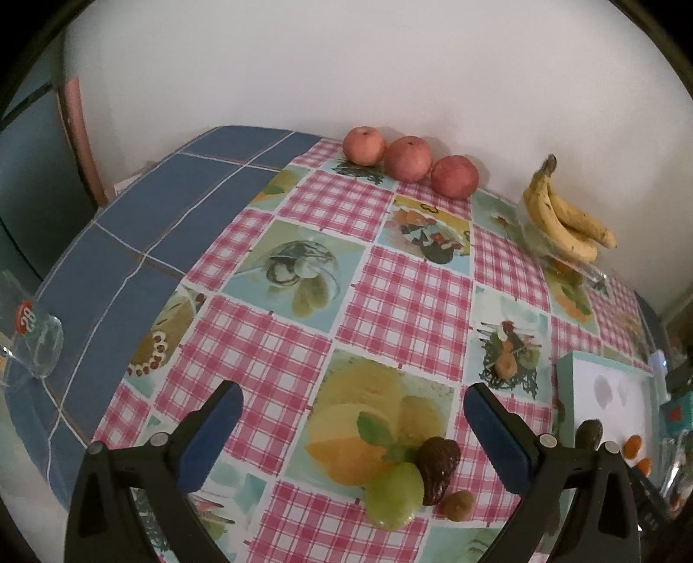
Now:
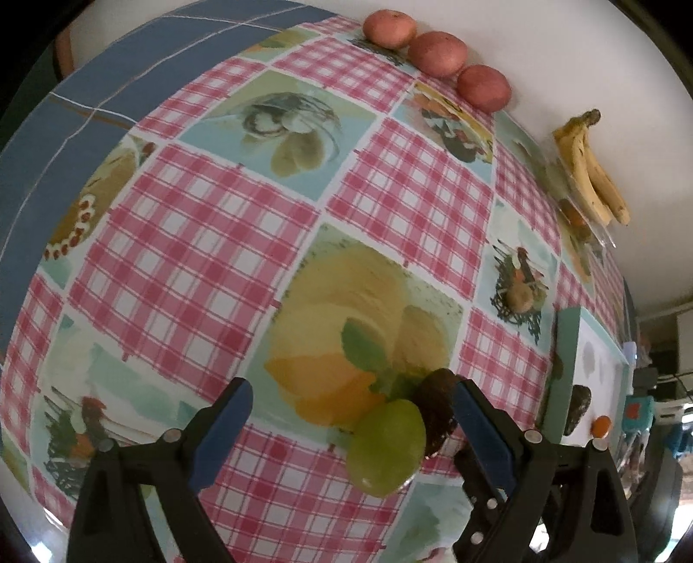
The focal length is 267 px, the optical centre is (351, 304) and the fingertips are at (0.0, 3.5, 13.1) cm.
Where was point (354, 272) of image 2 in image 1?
[361, 379]
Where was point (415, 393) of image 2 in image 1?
[416, 457]
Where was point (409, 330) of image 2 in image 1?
[408, 413]
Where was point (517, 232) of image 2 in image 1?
[500, 308]
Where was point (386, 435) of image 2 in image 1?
[393, 486]
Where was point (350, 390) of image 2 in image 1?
[367, 460]
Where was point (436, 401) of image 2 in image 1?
[431, 459]
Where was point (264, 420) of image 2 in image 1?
[306, 483]
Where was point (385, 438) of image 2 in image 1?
[392, 488]
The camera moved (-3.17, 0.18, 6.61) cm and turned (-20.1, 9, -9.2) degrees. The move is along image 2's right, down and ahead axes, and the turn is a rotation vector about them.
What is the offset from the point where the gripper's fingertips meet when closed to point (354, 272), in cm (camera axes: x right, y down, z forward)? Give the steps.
In image 1: (361, 379)
Lens distortion: small
With the camera's turn undone = (361, 379) rotated by (20.1, -9, 9.2) degrees = (315, 281)
Disparity in x = 315 - 354 = -39 px
Pixels from centre = 315 - 351 = -36 px
Depth = (focal length · move right - pixels from centre · move ahead) / disparity = (267 · (-3.17) - (-36) · 6.61) / (-39) = (-846.39 - (-237.96)) / (-39) = -608.43 / (-39) = 15.6 cm
Right of the camera = (x - centre x) · depth / focal length = (354 - 351) · 15.6 / 267 = 0.2 cm
Down from the camera = (y - centre y) · depth / focal length = (272 - 304) · 15.6 / 267 = -1.9 cm
From the fingertips = (right, down, depth) - fingertips = (0.2, -1.9, 15.6) - (0.0, 3.5, 13.1) = (0.2, -5.4, 2.5) cm
Is that point where the fingertips would close? no
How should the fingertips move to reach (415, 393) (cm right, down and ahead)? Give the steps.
In image 1: (416, 457)
Lens distortion: large, but it has little effect on this depth
With the camera's turn undone = (416, 457) rotated by (20.1, -9, 9.2) degrees = (353, 352)
Disparity in x = 353 - 415 = -62 px
Pixels from centre = 353 - 351 = 2 px
Depth = (focal length · move right - pixels from centre · move ahead) / disparity = (267 · (-3.17) - 2 · 6.61) / (-62) = (-846.39 - 13.22) / (-62) = -859.61 / (-62) = 13.9 cm
Right of the camera ≈ 3.6 cm
Down from the camera ≈ 4.9 cm
From the fingertips = (right, down, depth) - fingertips = (3.6, 4.9, 13.9) - (0.0, 3.5, 13.1) = (3.6, 1.4, 0.8) cm
Is that point where the fingertips would close? maybe
